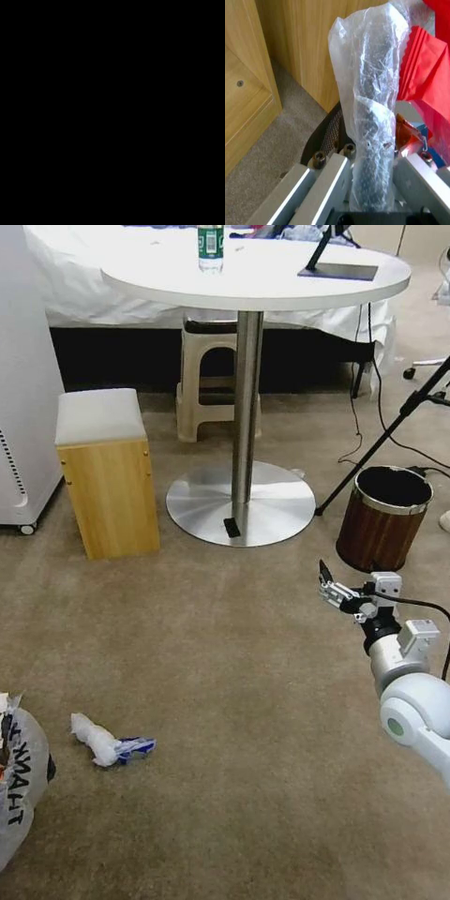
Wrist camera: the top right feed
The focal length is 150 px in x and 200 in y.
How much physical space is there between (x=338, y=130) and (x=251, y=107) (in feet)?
1.048

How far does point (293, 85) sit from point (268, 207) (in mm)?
473

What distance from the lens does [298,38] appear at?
1.214ft

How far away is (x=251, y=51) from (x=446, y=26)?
33.5 cm

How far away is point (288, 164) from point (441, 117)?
1.305ft

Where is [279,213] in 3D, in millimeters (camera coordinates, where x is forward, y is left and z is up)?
(67, 25, -33)

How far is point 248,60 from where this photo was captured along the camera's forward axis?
1.200ft

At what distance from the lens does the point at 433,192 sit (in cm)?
6.5

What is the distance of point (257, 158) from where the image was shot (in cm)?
42.4

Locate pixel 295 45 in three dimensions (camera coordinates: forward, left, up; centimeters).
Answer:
(39.5, 10.8, 12.9)

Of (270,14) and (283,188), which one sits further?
(270,14)

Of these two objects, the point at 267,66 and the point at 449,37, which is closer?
the point at 449,37

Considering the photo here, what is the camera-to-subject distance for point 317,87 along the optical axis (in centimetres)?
45.1

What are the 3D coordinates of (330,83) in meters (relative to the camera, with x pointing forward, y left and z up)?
(0.393, 0.018, 0.057)

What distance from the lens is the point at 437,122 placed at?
0.129 meters

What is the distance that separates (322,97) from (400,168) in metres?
0.391

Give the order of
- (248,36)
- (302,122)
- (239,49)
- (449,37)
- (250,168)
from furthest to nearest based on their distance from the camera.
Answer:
(302,122) > (250,168) > (239,49) > (248,36) > (449,37)

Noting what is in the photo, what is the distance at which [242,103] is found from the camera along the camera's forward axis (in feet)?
1.217

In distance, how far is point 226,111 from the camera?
14.14 inches

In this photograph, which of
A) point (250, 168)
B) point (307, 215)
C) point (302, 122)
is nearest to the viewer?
point (307, 215)

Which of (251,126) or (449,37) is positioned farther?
(251,126)

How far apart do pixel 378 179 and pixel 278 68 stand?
51.0 cm

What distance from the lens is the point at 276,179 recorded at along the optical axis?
1.361 feet
